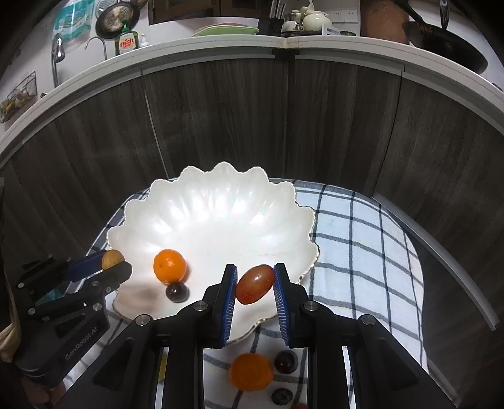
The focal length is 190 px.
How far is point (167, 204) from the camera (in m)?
0.308
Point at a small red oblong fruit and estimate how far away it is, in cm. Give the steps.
Pixel: (258, 280)
Endpoints: (244, 273), (265, 294)
Apparent size = sqrt((265 - 244)^2 + (294 - 273)^2) = 30 px
Real size ≈ 1.8 cm
Depth = focal length * real size / apparent size = 190 * 1.8 / 30 = 11.4 cm
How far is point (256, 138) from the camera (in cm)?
62.1
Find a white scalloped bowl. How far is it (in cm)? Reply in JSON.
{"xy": [221, 216], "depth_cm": 32.4}
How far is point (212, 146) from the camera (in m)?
0.557
